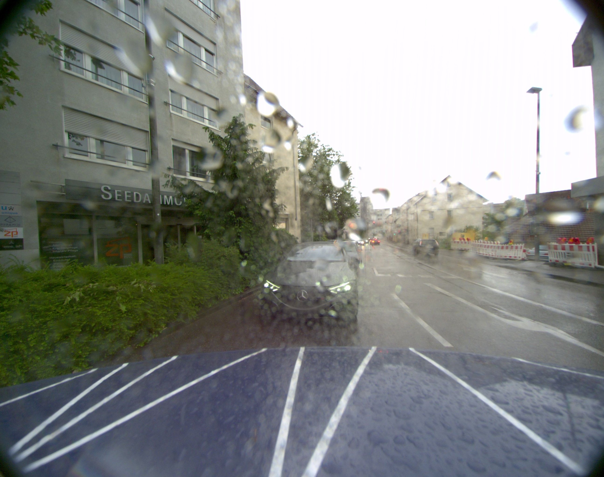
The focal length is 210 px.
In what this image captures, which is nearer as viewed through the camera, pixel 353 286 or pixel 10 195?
pixel 353 286

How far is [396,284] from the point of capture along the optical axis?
779 cm

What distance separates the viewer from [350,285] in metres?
3.87

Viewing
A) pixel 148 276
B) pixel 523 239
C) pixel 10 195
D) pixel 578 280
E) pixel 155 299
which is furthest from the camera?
pixel 523 239

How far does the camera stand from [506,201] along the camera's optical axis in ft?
232

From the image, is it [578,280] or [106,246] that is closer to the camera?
[578,280]

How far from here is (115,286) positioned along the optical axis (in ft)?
11.5

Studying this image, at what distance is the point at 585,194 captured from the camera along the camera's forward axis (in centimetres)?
898

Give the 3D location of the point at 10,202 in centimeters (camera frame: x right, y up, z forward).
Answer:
(-790, 102, 573)

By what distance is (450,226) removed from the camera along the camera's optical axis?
3585cm

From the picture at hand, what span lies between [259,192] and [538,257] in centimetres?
1743

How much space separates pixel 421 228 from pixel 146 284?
4083 cm

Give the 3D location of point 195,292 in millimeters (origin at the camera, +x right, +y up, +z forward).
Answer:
(-2153, -1021, 4231)

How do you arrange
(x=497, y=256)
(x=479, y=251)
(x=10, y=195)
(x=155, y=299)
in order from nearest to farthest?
(x=155, y=299), (x=10, y=195), (x=497, y=256), (x=479, y=251)

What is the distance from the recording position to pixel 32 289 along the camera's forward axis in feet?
9.22

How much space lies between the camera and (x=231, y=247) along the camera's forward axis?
6.24 metres

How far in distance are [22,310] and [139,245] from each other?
8925 millimetres

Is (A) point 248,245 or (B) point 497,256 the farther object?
(B) point 497,256

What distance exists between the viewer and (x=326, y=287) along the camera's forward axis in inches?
149

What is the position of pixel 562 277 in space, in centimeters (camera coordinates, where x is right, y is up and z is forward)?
(1010, -141, 826)

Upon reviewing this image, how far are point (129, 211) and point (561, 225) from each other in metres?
39.2

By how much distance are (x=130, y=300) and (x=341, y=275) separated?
11.6 ft

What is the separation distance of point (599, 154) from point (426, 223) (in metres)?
29.3
